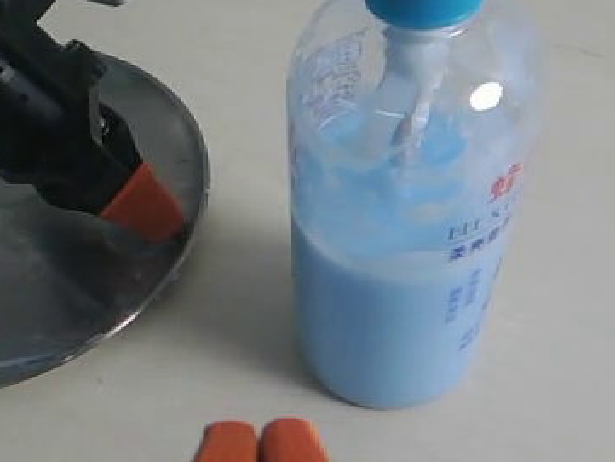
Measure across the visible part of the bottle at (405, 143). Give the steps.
Physical span ≈ 8.1 cm
Endpoints: (290, 143), (532, 143)
Apparent span = 532 − 290 = 242 px
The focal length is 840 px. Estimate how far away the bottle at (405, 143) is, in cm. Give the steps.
Depth = focal length × physical span ÷ apparent span = 840 × 8.1 ÷ 242 = 28.1 cm
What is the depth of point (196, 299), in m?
0.44
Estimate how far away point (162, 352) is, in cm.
41.8
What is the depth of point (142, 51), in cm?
56.2
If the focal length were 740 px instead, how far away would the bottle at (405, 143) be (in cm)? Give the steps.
Depth = focal length × physical span ÷ apparent span = 740 × 8.1 ÷ 242 = 24.8 cm
